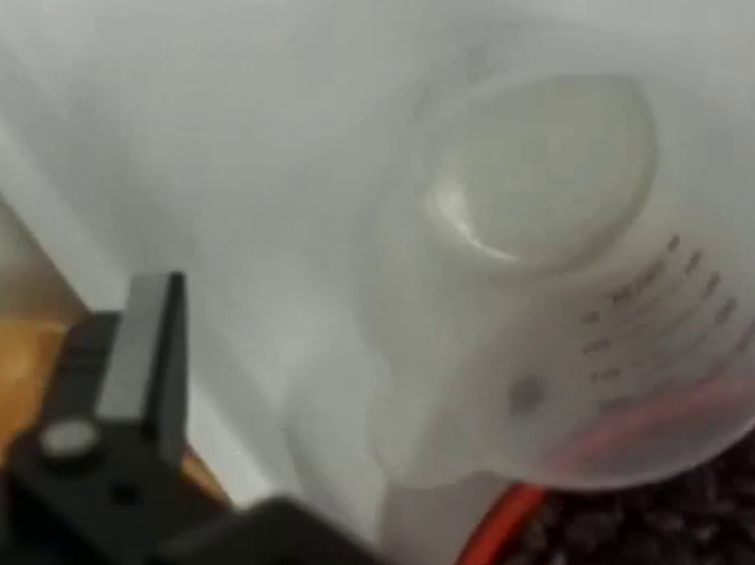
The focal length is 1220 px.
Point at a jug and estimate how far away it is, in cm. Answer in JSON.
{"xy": [712, 311], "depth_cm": 29.2}
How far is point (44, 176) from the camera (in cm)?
30.2
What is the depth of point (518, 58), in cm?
29.7
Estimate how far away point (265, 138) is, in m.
0.308
